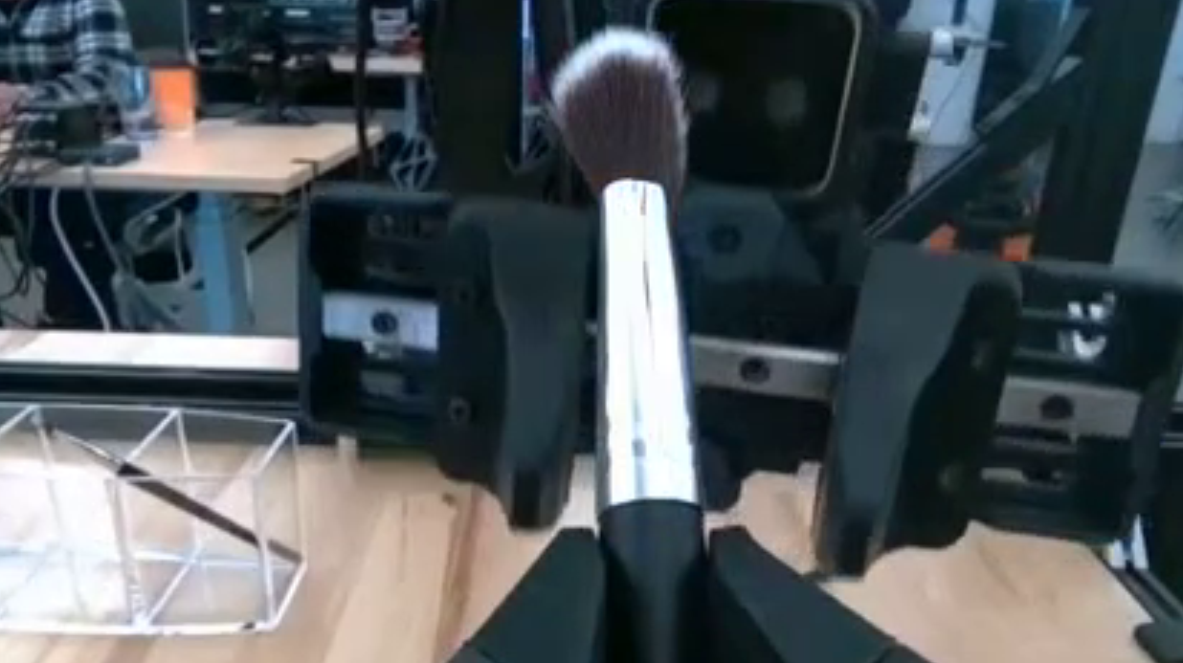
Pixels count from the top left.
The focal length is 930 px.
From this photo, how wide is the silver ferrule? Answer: It's about 11 millimetres across.
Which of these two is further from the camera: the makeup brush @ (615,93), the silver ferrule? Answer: The makeup brush is more distant.
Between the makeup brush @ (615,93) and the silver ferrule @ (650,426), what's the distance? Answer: It's about 58 millimetres.
